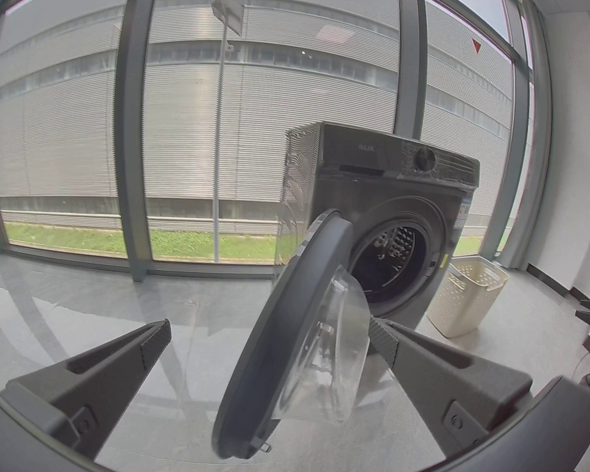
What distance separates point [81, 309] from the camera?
697 mm.
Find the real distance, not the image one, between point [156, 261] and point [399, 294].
1261 mm.
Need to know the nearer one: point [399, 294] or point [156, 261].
Point [399, 294].
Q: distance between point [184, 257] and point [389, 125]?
1442 mm.
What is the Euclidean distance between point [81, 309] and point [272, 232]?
1103 mm.
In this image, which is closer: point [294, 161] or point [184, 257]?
Point [294, 161].
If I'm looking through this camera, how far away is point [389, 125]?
1101 mm.
